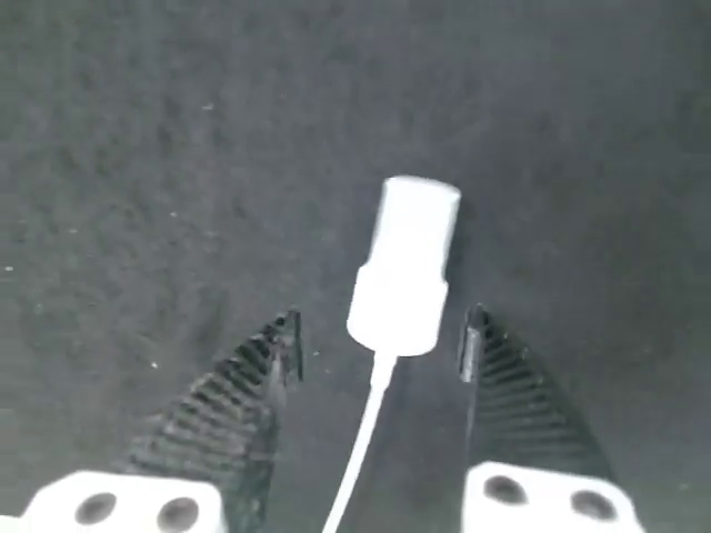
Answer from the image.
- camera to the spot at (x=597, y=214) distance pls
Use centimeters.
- 13.5 centimeters.
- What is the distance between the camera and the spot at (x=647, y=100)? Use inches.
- 4.9 inches.
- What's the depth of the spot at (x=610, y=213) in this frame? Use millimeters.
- 135 millimeters.
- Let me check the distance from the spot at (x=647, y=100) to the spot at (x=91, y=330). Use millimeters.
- 165 millimeters.
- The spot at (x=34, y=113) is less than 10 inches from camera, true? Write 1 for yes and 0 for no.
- 1
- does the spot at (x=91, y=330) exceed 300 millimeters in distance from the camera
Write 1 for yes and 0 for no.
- 0
